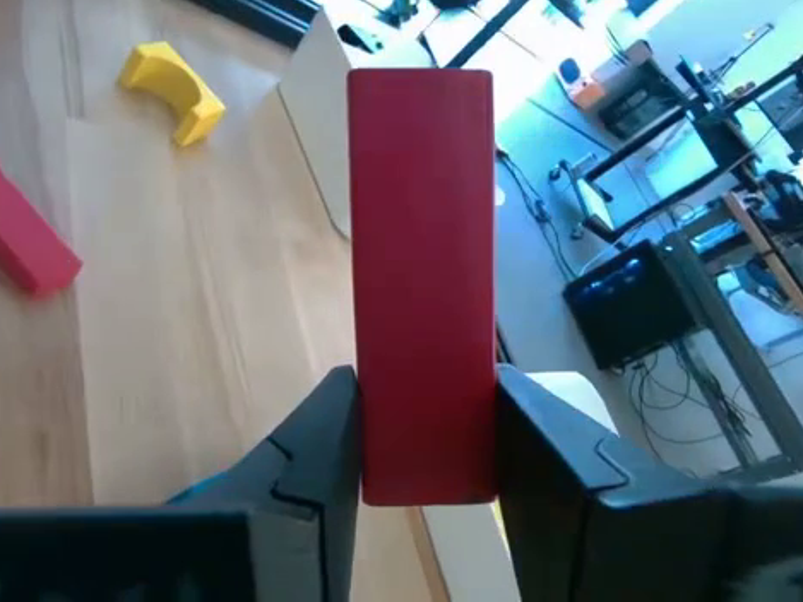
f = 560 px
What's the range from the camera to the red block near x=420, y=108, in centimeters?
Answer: about 9.0 cm
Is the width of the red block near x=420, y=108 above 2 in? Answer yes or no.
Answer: no
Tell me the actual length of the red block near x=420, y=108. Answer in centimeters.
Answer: about 7.2 cm
